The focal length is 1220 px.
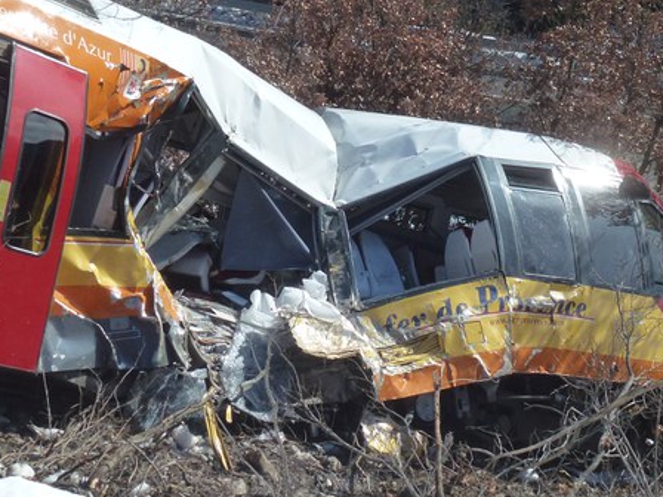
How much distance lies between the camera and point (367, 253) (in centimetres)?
863

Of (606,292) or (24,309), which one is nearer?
(24,309)

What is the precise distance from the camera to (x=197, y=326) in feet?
26.0

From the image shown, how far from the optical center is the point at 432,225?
957 cm

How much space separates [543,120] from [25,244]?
8886 mm

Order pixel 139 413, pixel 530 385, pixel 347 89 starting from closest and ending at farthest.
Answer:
pixel 139 413 < pixel 530 385 < pixel 347 89

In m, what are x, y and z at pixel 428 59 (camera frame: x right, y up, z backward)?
(1.19, 2.32, -14.93)

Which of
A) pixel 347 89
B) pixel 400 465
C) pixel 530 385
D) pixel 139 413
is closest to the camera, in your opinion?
pixel 400 465

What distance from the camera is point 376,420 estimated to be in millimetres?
7745

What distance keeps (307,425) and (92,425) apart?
1.61 meters

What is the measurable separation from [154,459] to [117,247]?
1.30m

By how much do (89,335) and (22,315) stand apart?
52 cm

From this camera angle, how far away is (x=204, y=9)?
16.8 m

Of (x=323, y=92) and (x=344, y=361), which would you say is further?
(x=323, y=92)

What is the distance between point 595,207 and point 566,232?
15.4 inches

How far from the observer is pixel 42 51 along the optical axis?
7.02 metres

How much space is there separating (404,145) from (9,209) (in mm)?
3101

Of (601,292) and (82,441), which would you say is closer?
(82,441)

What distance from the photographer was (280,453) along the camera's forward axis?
6.32 metres

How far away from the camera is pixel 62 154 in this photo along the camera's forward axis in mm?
6975

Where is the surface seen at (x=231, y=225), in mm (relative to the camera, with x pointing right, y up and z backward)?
(-683, 157, -8356)

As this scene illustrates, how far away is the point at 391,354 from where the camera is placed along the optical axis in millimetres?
7916

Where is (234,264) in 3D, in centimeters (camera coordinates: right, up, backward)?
(-66, -11, -835)
